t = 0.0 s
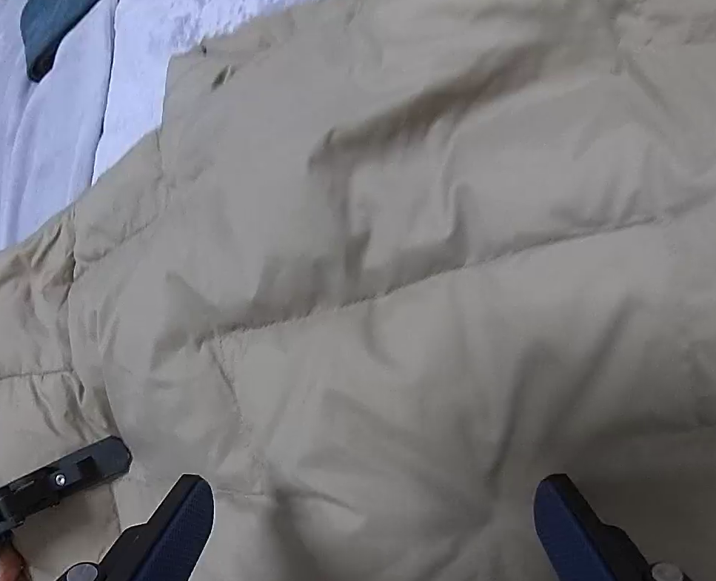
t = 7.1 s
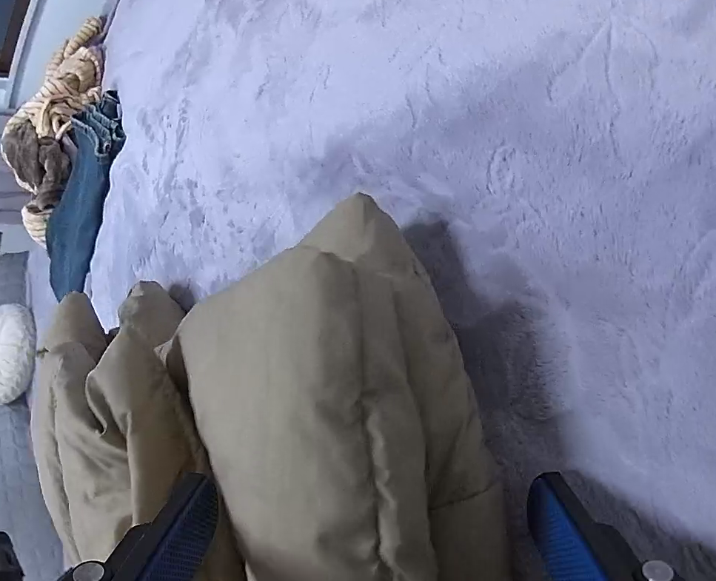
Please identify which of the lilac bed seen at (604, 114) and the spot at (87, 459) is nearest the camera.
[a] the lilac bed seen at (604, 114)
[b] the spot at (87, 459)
a
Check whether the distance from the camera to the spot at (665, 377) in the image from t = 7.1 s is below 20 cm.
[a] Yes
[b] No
a
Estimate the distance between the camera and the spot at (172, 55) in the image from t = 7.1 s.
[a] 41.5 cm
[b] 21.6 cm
a
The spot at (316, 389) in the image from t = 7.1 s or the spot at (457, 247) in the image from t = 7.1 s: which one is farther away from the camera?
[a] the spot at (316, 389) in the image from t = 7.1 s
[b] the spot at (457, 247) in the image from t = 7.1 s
b
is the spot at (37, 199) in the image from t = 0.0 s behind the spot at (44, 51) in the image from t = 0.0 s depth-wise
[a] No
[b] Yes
a
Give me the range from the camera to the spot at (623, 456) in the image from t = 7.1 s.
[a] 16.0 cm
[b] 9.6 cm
b
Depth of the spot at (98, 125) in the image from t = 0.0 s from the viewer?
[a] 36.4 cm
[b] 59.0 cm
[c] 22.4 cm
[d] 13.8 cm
a
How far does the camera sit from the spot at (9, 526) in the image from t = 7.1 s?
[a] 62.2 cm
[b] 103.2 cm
b
